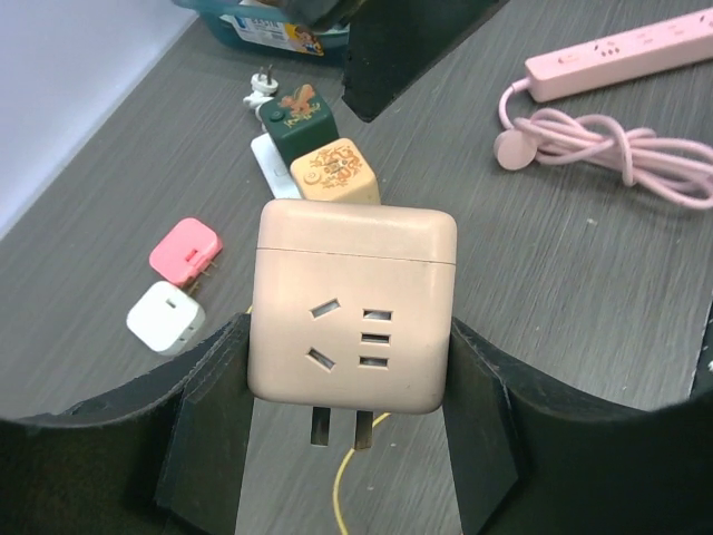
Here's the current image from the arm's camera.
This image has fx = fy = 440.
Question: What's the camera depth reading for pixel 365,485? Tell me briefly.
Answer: Roughly 320mm.

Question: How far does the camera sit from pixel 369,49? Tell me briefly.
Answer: The depth is 148mm.

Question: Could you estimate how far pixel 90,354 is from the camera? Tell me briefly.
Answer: Somewhere near 421mm.

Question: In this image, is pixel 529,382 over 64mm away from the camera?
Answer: yes

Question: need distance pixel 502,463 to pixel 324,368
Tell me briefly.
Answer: 53mm or so.

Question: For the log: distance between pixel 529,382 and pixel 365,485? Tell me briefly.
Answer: About 272mm, straight-line.

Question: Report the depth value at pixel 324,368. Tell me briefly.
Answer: Somewhere near 119mm.

